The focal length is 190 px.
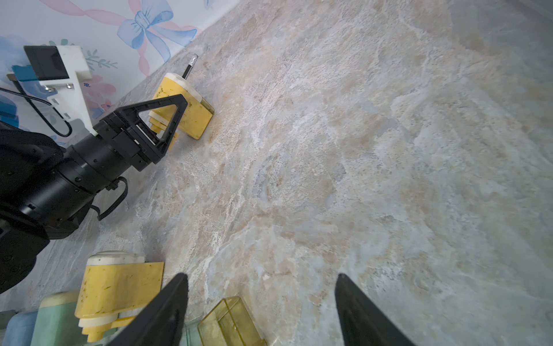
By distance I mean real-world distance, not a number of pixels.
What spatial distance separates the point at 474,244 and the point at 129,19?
2.199ft

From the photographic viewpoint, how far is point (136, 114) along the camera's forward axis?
8.91 inches

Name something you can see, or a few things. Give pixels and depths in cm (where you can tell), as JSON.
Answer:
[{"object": "yellow end tray", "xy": [230, 323]}, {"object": "sharpener", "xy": [191, 117], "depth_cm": 31.2}]

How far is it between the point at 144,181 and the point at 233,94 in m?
0.226

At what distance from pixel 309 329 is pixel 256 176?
16.8cm

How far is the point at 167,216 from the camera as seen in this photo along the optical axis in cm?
31.6

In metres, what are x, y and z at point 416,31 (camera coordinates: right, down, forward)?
(0.186, -0.160, 0.235)

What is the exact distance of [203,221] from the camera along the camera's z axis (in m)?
0.283

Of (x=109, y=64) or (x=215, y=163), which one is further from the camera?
(x=109, y=64)

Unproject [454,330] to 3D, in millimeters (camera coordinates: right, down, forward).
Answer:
(148, 113, 150)

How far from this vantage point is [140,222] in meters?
0.339

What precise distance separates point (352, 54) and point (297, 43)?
95 mm

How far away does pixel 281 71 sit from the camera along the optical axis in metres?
0.309

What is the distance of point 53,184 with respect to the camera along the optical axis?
21.7 centimetres

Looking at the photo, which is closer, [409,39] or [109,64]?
[409,39]

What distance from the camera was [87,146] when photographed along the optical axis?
0.749ft

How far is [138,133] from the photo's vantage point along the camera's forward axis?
0.742 feet

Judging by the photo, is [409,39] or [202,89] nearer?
[409,39]
